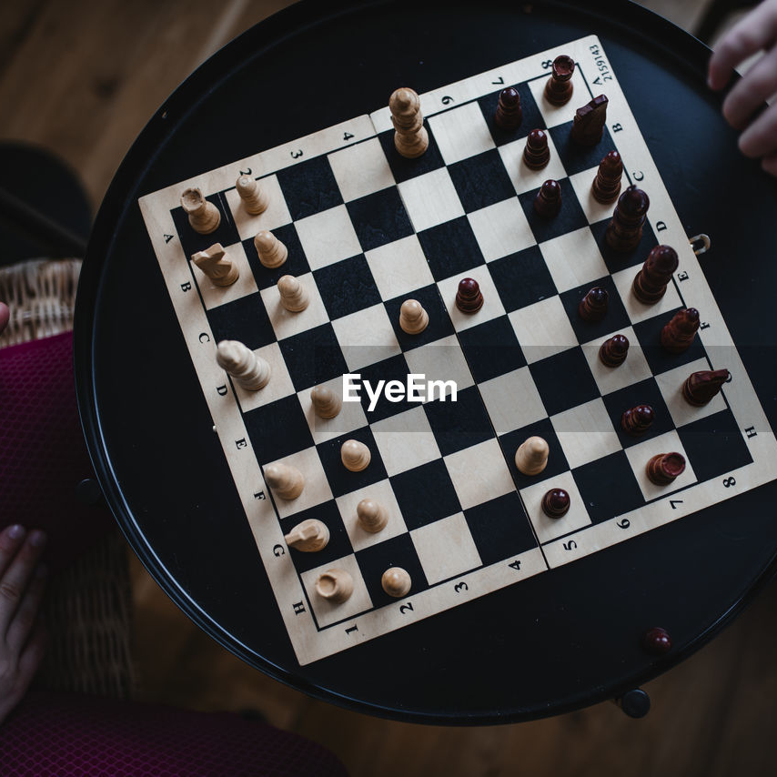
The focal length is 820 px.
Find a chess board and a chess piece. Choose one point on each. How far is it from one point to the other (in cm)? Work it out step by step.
Chess board: pixel (484, 353), depth ≈ 50.9 cm
Chess piece: pixel (408, 124), depth ≈ 50.3 cm
Offset in the image plane ≈ 14.9 cm
Depth offset = 50.9 − 50.3 = 0.6 cm
Distance = √(offset in the image plane² + depth offset²) = √(14.9² + 0.6²) = 14.9 cm
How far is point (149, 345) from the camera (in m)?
0.510
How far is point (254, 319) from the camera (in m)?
0.512
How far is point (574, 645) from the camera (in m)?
0.489
